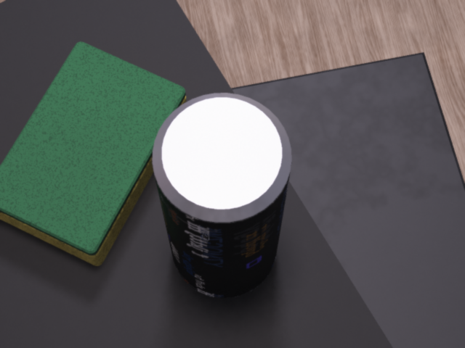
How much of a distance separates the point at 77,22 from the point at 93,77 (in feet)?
0.184

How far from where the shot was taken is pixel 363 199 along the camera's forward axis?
19.23 inches

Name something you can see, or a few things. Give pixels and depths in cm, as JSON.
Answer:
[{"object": "can", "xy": [222, 191], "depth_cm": 34.8}]

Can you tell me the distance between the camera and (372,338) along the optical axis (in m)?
0.463

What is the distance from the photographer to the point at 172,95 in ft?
1.573

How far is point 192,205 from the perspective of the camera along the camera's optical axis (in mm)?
347

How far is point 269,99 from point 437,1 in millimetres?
957

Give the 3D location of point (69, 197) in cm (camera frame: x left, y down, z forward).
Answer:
(8.0, 1.2, 46.0)

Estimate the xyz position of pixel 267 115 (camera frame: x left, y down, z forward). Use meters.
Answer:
(-0.013, -0.022, 0.359)

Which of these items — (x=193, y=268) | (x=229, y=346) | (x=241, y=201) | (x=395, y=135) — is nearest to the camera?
(x=241, y=201)

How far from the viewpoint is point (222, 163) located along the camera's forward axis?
0.352 m

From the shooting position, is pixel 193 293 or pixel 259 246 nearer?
pixel 259 246

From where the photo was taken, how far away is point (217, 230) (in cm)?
35.7

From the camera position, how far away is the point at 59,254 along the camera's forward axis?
1.567 feet

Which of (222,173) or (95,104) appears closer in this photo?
(222,173)

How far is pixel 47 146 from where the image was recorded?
0.470m

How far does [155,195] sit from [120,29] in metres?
0.100

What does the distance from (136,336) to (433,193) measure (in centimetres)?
16.9
